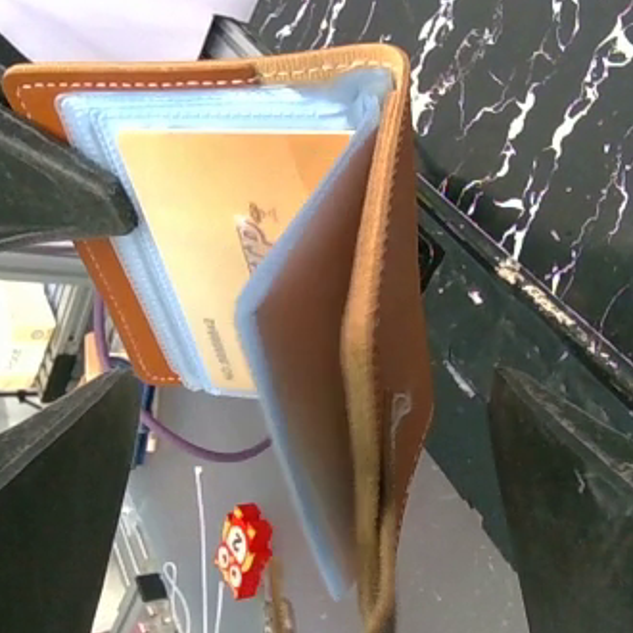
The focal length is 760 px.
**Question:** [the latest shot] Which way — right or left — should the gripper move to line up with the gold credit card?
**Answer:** left

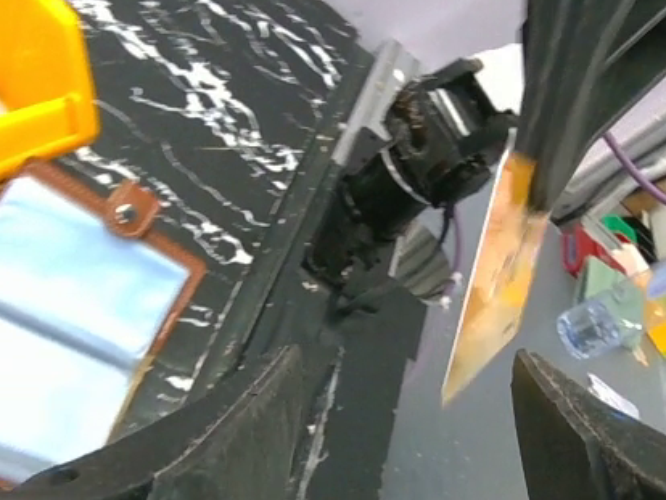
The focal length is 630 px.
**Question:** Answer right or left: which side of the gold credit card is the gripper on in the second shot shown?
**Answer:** left

